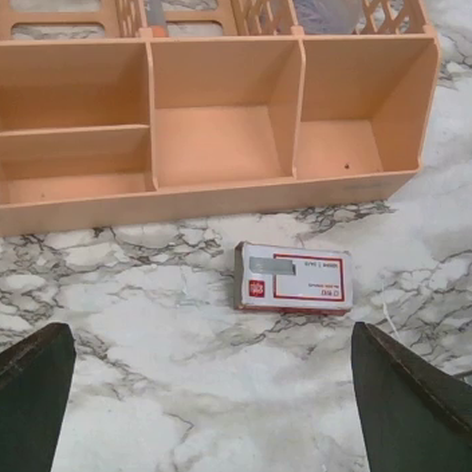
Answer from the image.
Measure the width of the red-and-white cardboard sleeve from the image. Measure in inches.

1.4 inches.

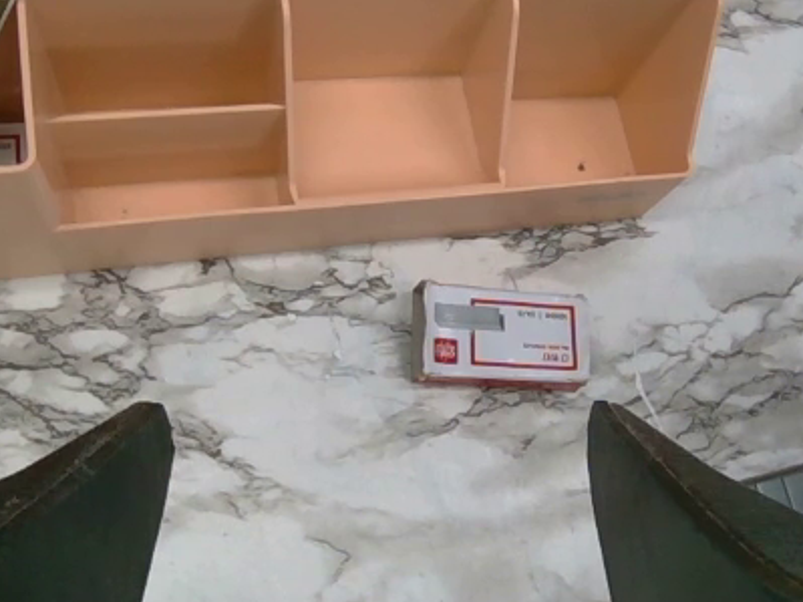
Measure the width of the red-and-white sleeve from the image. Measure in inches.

1.4 inches.

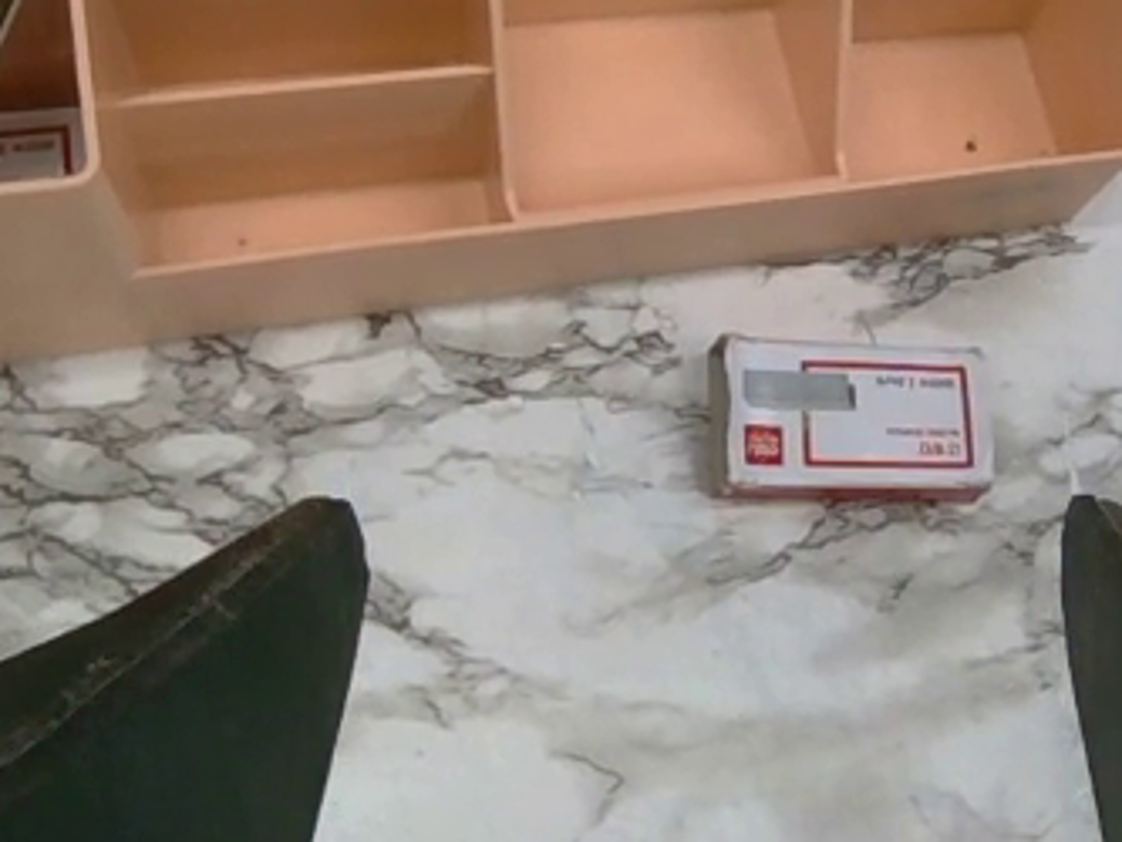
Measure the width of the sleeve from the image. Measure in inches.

1.5 inches.

